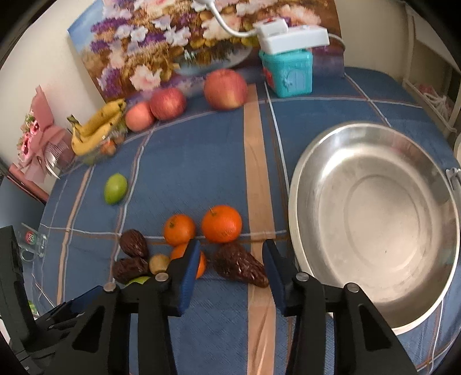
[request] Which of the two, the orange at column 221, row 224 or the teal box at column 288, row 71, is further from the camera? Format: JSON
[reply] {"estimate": "teal box"}
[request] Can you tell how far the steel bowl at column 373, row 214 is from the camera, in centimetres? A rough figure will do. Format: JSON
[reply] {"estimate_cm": 14}
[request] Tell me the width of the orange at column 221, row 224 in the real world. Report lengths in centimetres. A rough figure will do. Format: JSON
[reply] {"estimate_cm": 4}
